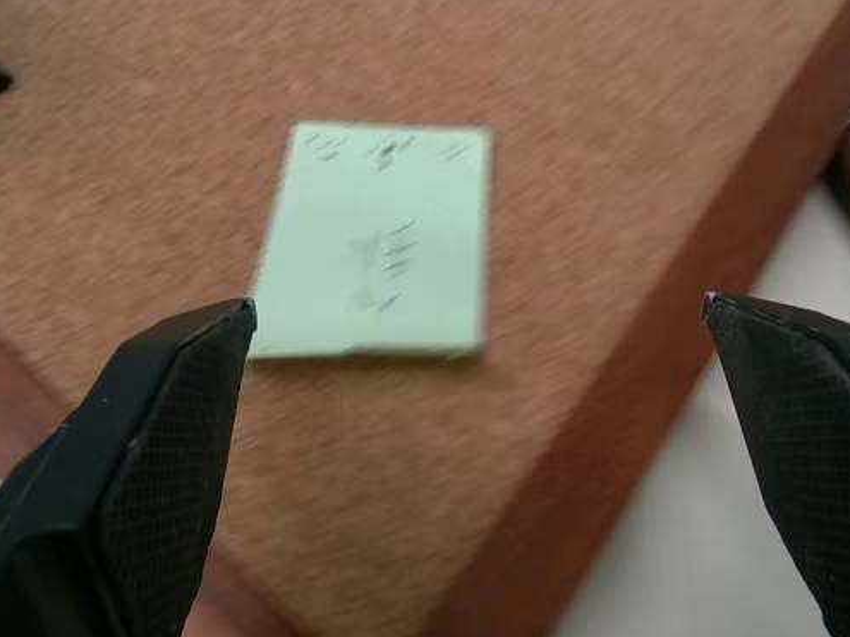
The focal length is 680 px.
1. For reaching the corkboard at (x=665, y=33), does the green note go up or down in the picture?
up
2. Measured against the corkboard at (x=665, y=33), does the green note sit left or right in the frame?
left
